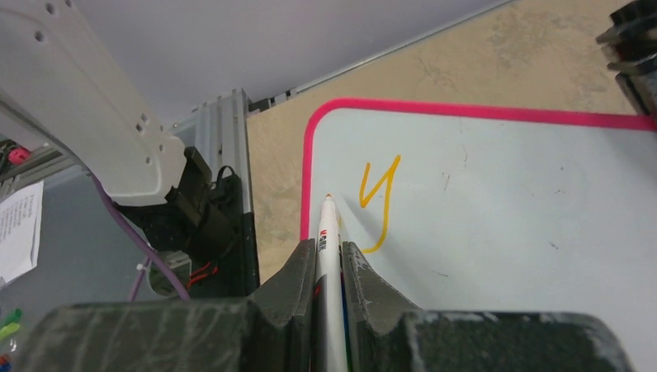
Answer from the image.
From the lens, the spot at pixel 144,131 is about 0.281 meters away.
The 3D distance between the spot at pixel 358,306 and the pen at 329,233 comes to 0.062 meters.
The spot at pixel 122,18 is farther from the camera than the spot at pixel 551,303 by 0.349 meters.
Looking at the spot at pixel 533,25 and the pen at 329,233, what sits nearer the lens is the pen at 329,233.
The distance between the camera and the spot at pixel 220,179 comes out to 0.498 meters.
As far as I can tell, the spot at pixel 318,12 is 0.548 meters from the camera.
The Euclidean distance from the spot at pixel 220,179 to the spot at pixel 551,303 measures 0.428 meters.
